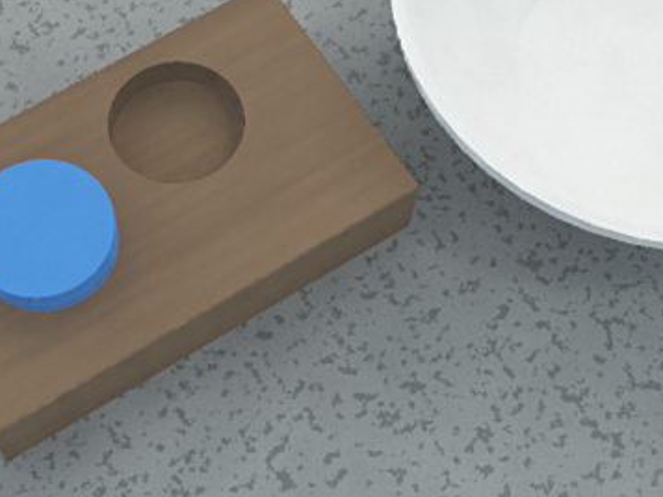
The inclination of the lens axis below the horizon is 67°.
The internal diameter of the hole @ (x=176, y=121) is 1.4 in.
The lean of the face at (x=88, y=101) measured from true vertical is 90°.
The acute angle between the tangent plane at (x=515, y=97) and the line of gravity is 57°.
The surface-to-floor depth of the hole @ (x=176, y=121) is 0.4 in.
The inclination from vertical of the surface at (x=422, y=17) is 37°.
